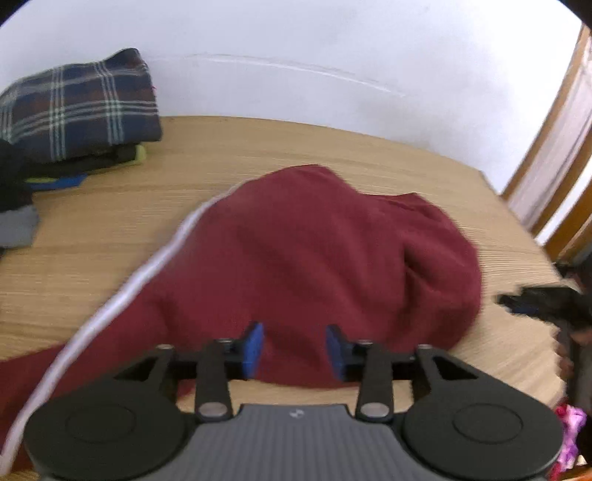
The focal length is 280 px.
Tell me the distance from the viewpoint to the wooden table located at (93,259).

288 mm

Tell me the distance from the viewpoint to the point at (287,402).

254 mm

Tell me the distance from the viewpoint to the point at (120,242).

316 mm

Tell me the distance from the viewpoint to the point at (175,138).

510 mm

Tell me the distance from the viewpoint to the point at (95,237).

310 mm

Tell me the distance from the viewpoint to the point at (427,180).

631 mm

